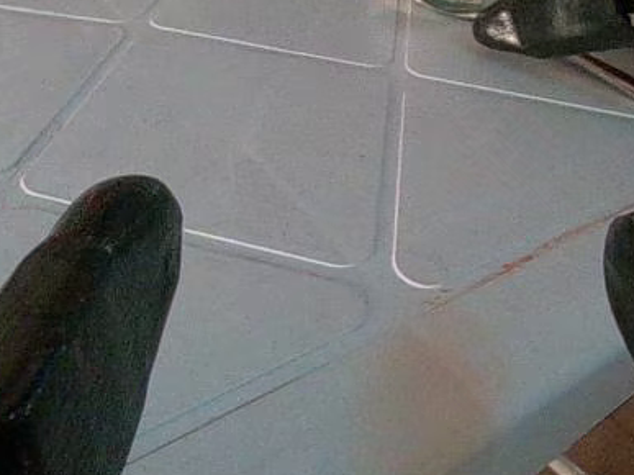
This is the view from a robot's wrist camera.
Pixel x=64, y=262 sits 0.08 meters from the camera.
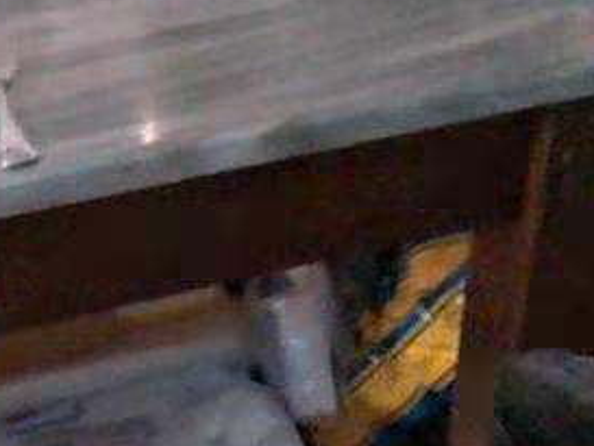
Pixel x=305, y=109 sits 0.46 meters from the camera.
